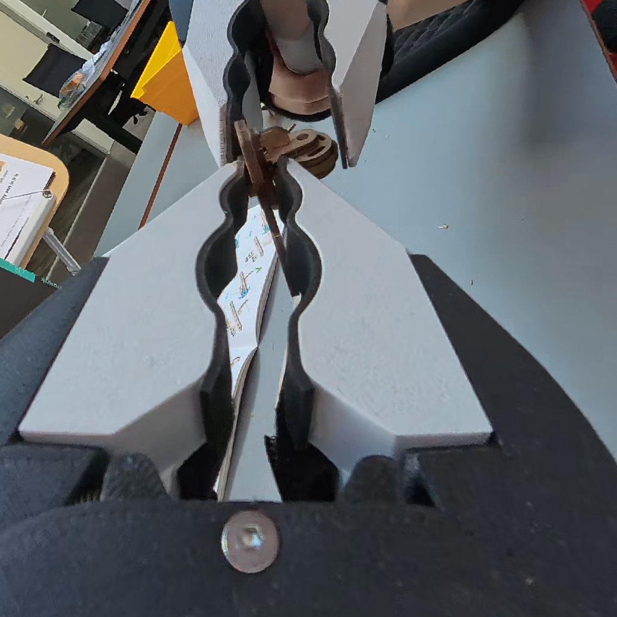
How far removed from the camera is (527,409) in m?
0.075

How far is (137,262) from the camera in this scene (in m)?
0.092

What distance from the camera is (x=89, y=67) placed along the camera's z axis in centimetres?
252.1

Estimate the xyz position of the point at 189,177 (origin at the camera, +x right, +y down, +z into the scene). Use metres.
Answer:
(-0.173, -0.193, 0.649)

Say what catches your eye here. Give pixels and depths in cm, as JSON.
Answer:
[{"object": "flat wooden strip", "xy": [266, 205], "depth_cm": 13.8}]

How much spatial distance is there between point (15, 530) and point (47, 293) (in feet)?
1.488

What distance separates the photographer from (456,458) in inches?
2.72

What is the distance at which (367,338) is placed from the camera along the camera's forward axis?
8.1 centimetres

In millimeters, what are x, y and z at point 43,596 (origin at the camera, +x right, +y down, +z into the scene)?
(-26, 27, 51)

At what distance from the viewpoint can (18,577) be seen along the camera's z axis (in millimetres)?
52

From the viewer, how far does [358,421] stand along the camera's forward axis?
72 millimetres

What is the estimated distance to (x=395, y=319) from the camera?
0.085 meters
